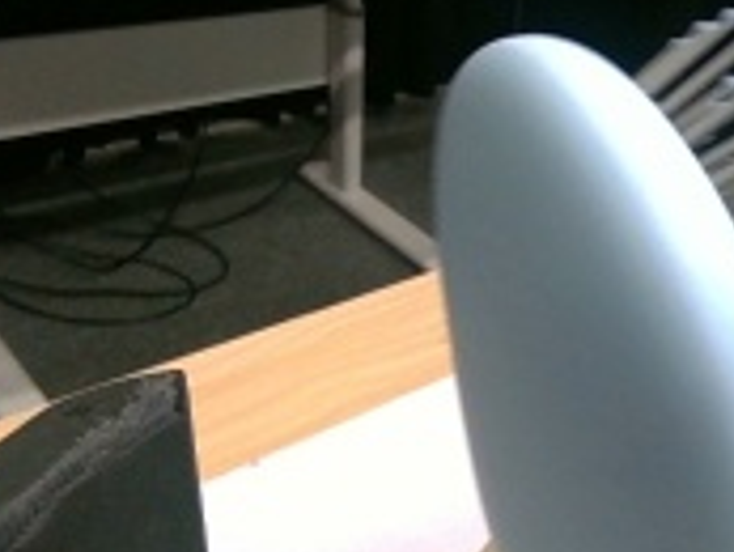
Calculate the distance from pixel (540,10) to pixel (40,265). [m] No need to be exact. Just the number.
0.9
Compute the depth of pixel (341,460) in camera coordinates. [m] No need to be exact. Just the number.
0.4
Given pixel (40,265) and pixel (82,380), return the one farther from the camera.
pixel (40,265)
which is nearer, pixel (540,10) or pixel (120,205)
pixel (540,10)
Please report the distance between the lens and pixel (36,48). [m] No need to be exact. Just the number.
1.5
